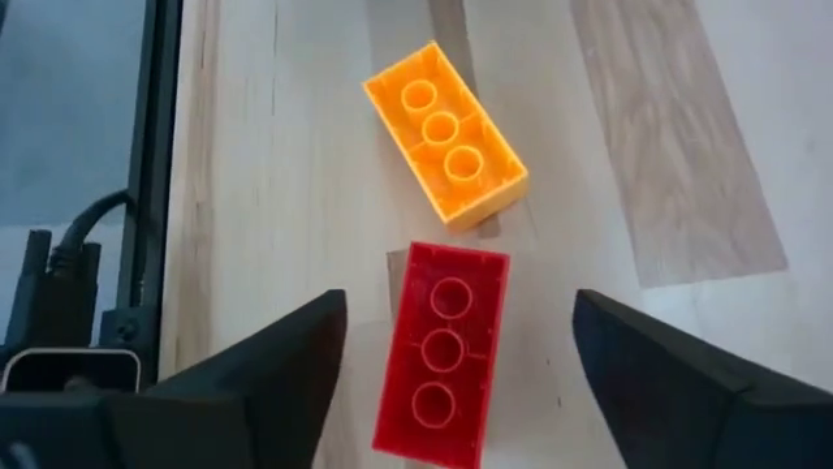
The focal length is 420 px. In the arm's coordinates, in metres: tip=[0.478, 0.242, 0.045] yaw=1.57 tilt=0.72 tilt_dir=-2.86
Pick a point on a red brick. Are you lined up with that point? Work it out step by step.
Red brick: pixel (443, 352)
Spot straight below the gripper: (470, 316)
Error right in the picture ≈ -0.009 m
Error up in the picture ≈ -0.010 m
Picture right, in the arm's axes = (cos(yaw), sin(yaw)) = (cos(1.57), sin(1.57)) = (0.001, 1.000)
Picture up, in the arm's axes = (-sin(yaw), cos(yaw)) = (-1.000, 0.001)
Move = error right × picture right + error up × picture up = -0.009 × (0.001, 1.000) + (-0.010) × (-1.000, 0.001) = (0.010, -0.009) m
New position = tip + move = (0.478, 0.242) + (0.010, -0.009) = (0.488, 0.233) m
Distance to move = √(0.010² + (-0.009)²) = 0.013 m
Lined up (within 0.02 m)? 0.013 < 0.02, so yes
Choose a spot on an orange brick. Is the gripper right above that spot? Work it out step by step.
Orange brick: pixel (444, 143)
Spot straight below the gripper: (470, 316)
Error right in the picture ≈ -0.006 m
Error up in the picture ≈ 0.054 m
Picture right, in the arm's axes = (cos(yaw), sin(yaw)) = (cos(1.57), sin(1.57)) = (0.001, 1.000)
Picture up, in the arm's axes = (-sin(yaw), cos(yaw)) = (-1.000, 0.001)
Move = error right × picture right + error up × picture up = -0.006 × (0.001, 1.000) + 0.054 × (-1.000, 0.001) = (-0.054, -0.006) m
New position = tip + move = (0.478, 0.242) + (-0.054, -0.006) = (0.424, 0.236) m
Distance to move = √((-0.054)² + (-0.006)²) = 0.054 m
Lined up (within 0.02 m)? 0.054 ≥ 0.02, so no
